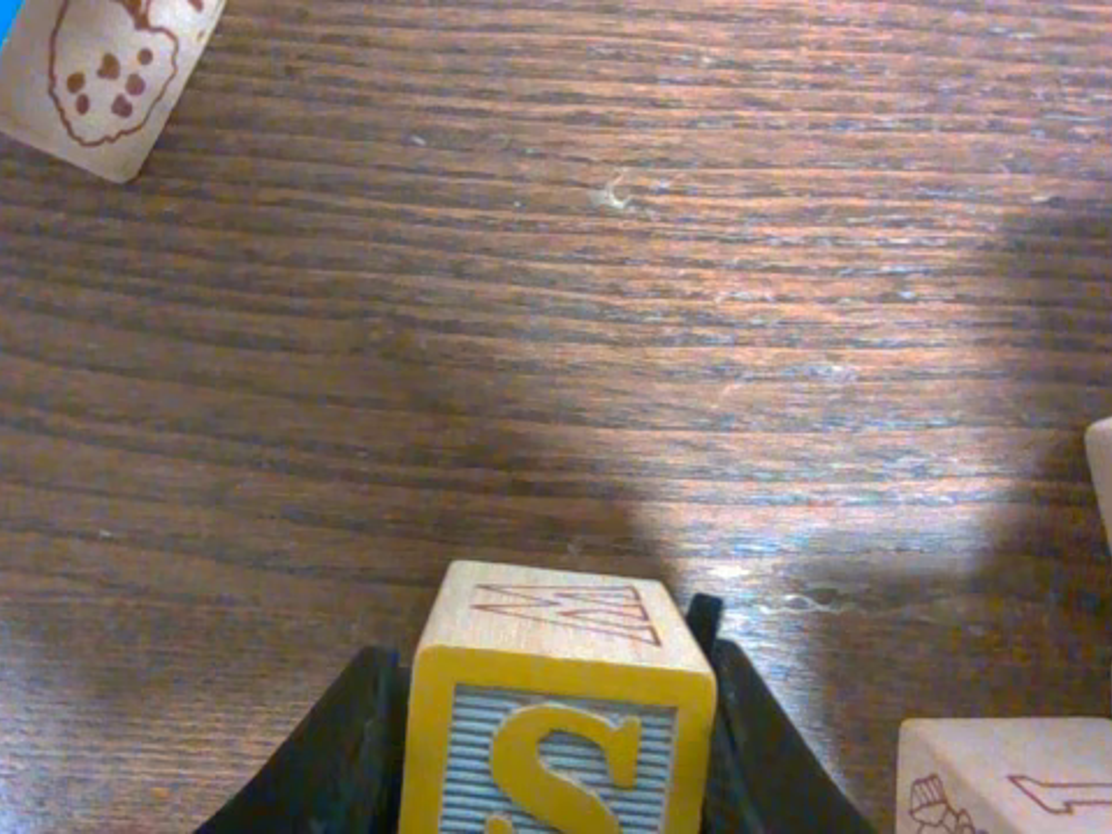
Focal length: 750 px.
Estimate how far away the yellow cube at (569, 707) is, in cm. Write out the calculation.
Real size ~ 3.0 cm
Edge pixels: (412, 695), (712, 718)
Size in the image = sqrt((712 - 412)**2 + (718 - 695)**2) = 301 px
Distance = focal length * real size / size in the image = 750 * 3.0 / 301 = 7.5 cm
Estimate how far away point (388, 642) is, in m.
0.107
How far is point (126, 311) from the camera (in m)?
0.104
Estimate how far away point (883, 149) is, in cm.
10.1
